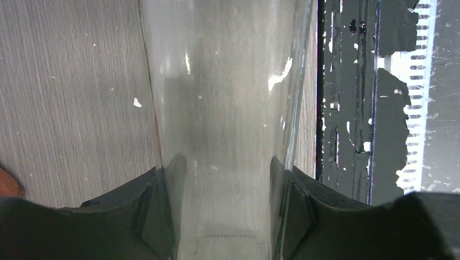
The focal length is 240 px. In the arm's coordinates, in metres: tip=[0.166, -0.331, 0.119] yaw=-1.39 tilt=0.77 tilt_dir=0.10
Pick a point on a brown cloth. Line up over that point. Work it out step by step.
Brown cloth: pixel (12, 189)
Going straight down, the gripper lands at: (219, 138)
Offset right in the picture ≈ -0.205 m
Offset up in the picture ≈ -0.046 m
Picture right, in the arm's axes = (cos(yaw), sin(yaw)) = (cos(-1.39), sin(-1.39)) = (0.180, -0.984)
Picture up, in the arm's axes = (-sin(yaw), cos(yaw)) = (0.984, 0.180)
Move = offset right × picture right + offset up × picture up = -0.205 × (0.180, -0.984) + (-0.046) × (0.984, 0.180) = (-0.082, 0.193) m
Target = tip + move = (0.166, -0.331) + (-0.082, 0.193) = (0.084, -0.138) m
Distance to move = √((-0.082)² + 0.193²) = 0.210 m
Lined up already (within 0.02 m)? 0.210 ≥ 0.02, so no
